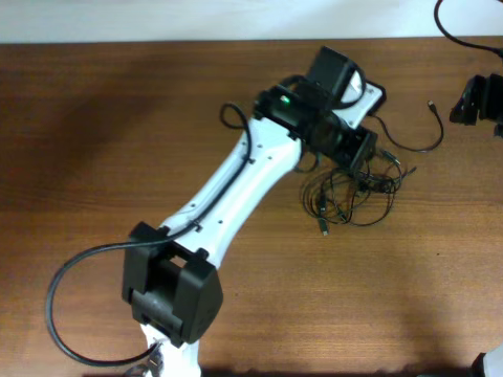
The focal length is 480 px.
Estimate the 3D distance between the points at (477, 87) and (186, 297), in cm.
47.9
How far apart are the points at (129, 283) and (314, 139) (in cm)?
26.1
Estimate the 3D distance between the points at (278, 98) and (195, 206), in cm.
16.5
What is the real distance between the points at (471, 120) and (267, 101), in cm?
29.5
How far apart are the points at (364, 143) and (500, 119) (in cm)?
18.6
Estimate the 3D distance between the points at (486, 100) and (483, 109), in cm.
1.3
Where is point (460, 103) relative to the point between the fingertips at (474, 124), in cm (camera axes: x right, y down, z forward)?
-3.4, -2.6, -3.8
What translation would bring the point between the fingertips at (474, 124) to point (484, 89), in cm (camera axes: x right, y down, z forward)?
-1.5, -3.7, -8.2
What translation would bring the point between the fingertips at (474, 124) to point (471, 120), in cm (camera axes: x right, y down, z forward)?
-3.6, 0.7, -8.7
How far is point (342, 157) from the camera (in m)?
0.712
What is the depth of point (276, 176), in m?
0.551
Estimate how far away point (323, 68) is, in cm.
60.4
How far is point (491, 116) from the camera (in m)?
0.641
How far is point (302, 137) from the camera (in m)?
0.547
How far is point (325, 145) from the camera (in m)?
0.671
